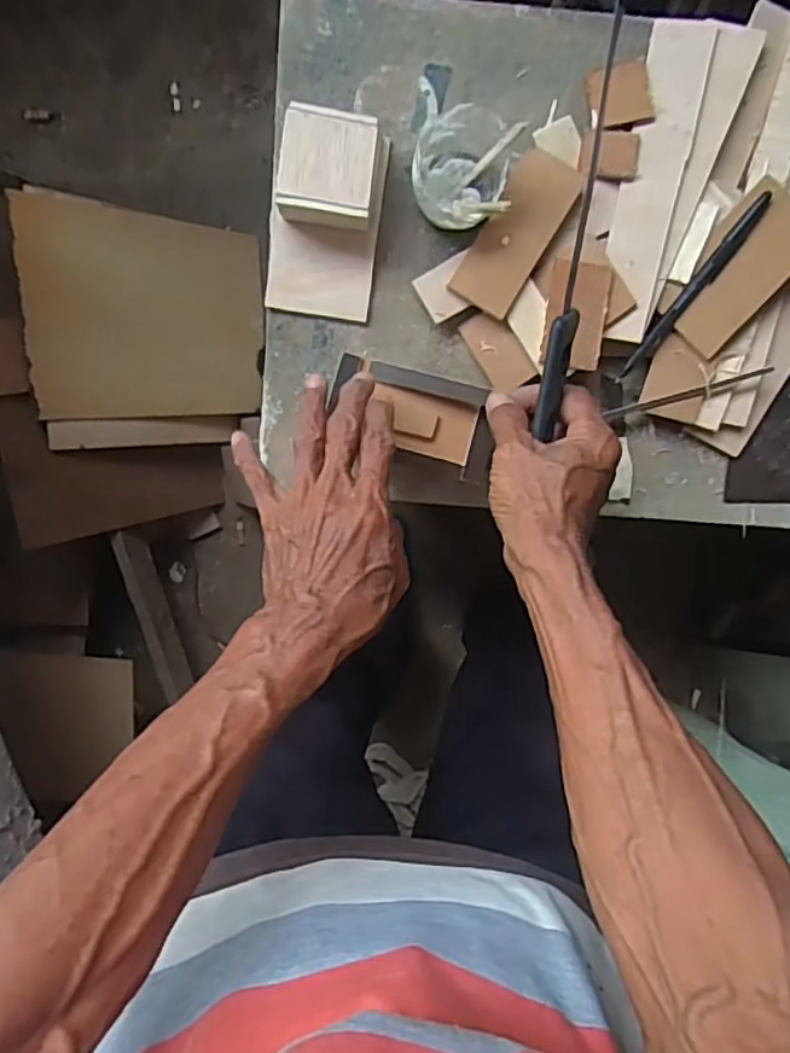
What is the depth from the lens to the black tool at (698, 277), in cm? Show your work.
Edge pixels: (771, 194), (620, 380)
Physical size across the line of sight: about 16.6 cm
Apparent size = sqrt((771 - 620)^2 + (380 - 194)^2) = 240 px
Focal length: about 720 px
Distance = focal length * physical size / apparent size = 720 * 16.6 / 240 = 49.8 cm
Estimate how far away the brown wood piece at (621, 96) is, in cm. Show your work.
Edge pixels: (618, 62), (630, 126)
Physical size across the line of sight: about 4.5 cm
Apparent size = sqrt((630 - 618)^2 + (126 - 62)^2) = 65 px
Distance = focal length * physical size / apparent size = 720 * 4.5 / 65 = 49.8 cm
